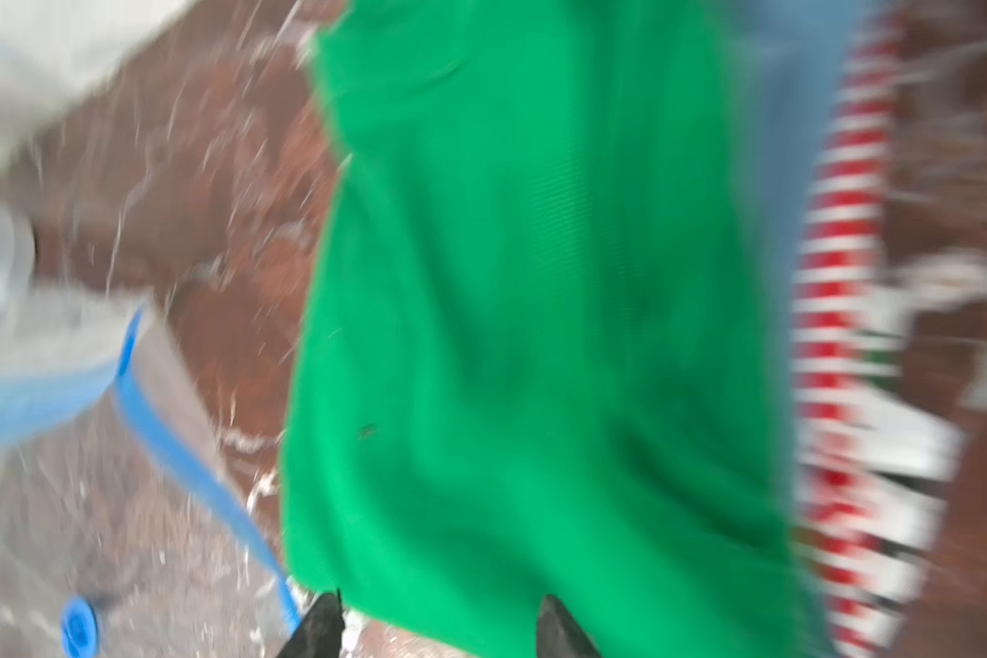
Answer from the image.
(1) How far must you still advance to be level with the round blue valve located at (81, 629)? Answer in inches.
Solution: 6.5
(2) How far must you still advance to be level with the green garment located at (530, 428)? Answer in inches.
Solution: 2.5
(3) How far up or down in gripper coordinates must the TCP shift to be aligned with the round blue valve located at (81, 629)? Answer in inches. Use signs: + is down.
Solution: 10.2
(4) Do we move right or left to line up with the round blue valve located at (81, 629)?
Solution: left
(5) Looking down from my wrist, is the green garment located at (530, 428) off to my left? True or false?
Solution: false
